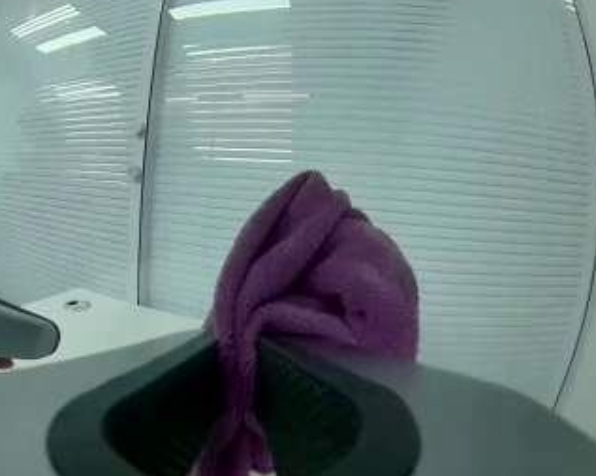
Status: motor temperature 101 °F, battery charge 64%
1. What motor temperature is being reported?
101 °F
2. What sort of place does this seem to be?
An office-like room with glass partitions
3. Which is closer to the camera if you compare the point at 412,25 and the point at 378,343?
That would be the point at 378,343.
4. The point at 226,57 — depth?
About 55.6 centimetres.
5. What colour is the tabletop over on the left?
White
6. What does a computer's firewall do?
Blocks unwanted network traffic
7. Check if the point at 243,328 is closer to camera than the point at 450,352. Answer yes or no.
Yes
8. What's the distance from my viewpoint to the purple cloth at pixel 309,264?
The purple cloth at pixel 309,264 sits about 11.6 centimetres away.
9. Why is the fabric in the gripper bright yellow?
It isn't yellow, it's purple
